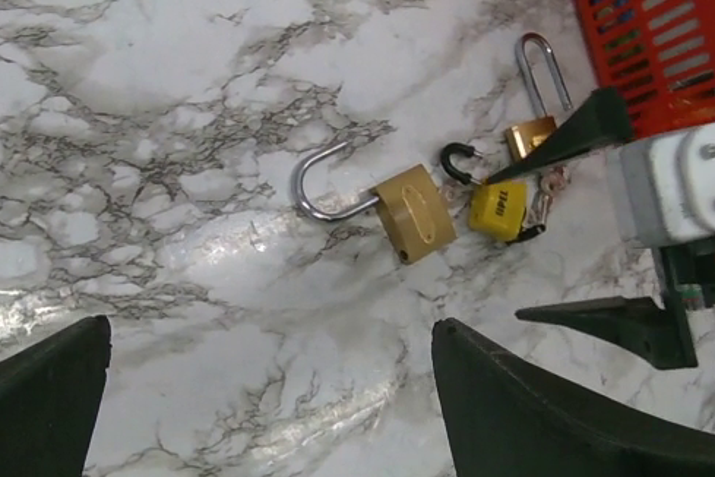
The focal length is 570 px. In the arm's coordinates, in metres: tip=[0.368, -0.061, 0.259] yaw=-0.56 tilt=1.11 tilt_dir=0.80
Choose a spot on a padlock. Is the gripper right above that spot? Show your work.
Padlock: pixel (411, 204)
Where the gripper would land: (141, 357)
Offset right in the image ≈ 0.195 m
Offset up in the image ≈ 0.116 m
Image right, in the arm's axes = (cos(yaw), sin(yaw)) = (cos(-0.56), sin(-0.56)) = (0.847, -0.531)
Image up, in the arm's axes = (-sin(yaw), cos(yaw)) = (0.531, 0.847)
Move = offset right * image right + offset up * image up = 0.195 * (0.847, -0.531) + 0.116 * (0.531, 0.847) = (0.227, -0.005) m
New position = tip + move = (0.368, -0.061) + (0.227, -0.005) = (0.595, -0.066) m
Distance to move = sqrt(0.227^2 + (-0.005)^2) = 0.227 m
Lined up (within 0.02 m)? 0.227 >= 0.02, so no
